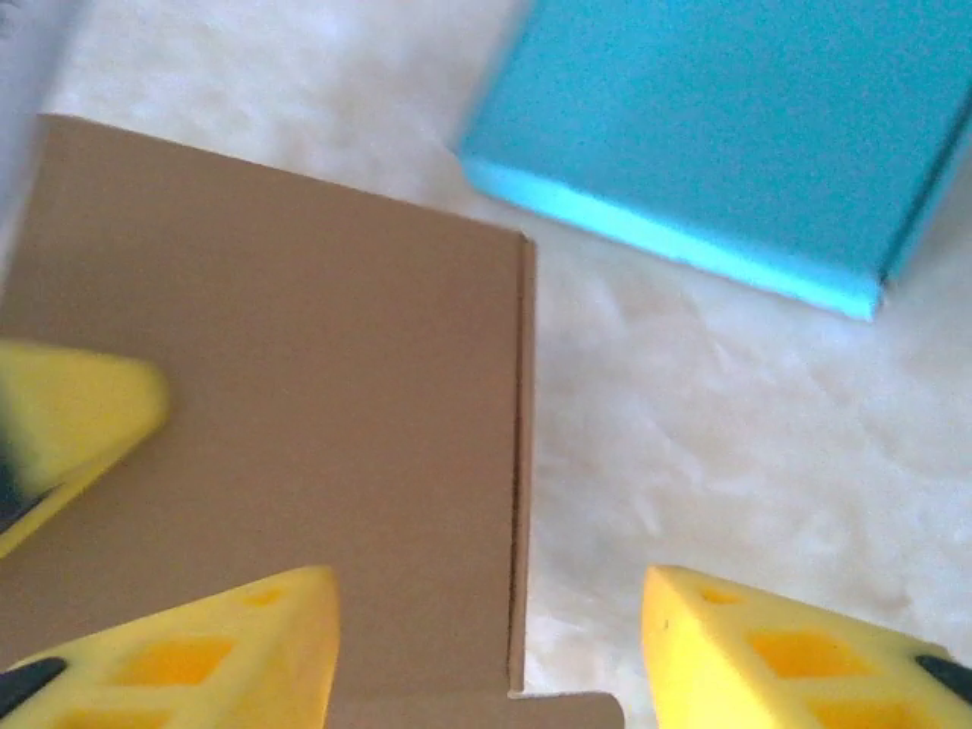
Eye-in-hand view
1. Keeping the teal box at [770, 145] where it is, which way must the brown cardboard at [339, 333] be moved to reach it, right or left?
right
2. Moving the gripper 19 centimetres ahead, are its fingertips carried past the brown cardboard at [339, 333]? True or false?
true
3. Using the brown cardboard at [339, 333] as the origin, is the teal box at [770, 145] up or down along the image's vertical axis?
up
